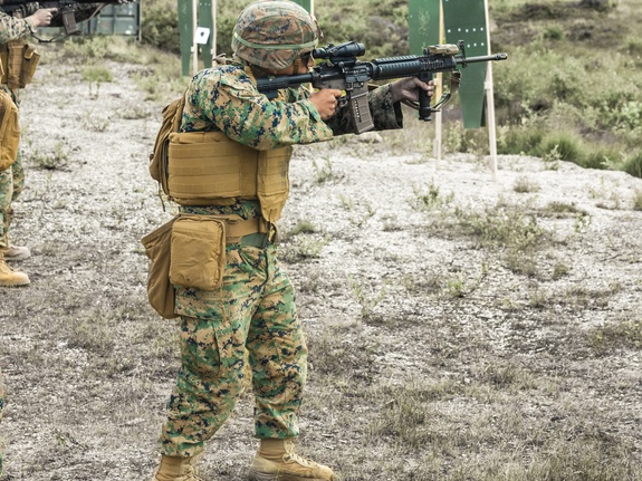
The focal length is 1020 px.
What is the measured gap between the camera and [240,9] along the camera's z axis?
1780 cm

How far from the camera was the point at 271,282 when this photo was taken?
375cm

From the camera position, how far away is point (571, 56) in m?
15.1

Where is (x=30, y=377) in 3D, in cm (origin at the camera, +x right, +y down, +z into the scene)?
(-148, 70, 518)

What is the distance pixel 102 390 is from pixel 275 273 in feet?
5.51

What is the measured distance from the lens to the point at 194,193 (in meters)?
3.61

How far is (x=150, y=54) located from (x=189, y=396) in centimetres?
1290

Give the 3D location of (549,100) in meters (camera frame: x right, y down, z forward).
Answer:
(2.86, -1.75, 12.72)

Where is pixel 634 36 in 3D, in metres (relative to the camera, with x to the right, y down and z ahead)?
(4.92, -3.21, 15.95)

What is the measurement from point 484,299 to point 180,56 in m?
10.9

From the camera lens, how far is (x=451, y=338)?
5.82 metres

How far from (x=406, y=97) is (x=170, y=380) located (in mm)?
2086

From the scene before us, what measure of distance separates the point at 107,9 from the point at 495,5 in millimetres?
6853

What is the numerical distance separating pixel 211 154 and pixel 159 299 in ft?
1.91

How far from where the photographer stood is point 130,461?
4218 mm

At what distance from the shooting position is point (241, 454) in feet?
14.2

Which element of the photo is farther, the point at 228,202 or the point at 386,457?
the point at 386,457

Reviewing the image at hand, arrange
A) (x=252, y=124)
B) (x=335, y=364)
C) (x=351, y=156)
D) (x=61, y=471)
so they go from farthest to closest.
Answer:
(x=351, y=156)
(x=335, y=364)
(x=61, y=471)
(x=252, y=124)

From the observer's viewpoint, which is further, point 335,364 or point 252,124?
point 335,364

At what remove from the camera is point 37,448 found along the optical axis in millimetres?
4367

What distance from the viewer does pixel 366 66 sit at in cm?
387

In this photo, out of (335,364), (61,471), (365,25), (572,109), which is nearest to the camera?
(61,471)

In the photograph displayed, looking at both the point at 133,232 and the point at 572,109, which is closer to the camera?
the point at 133,232
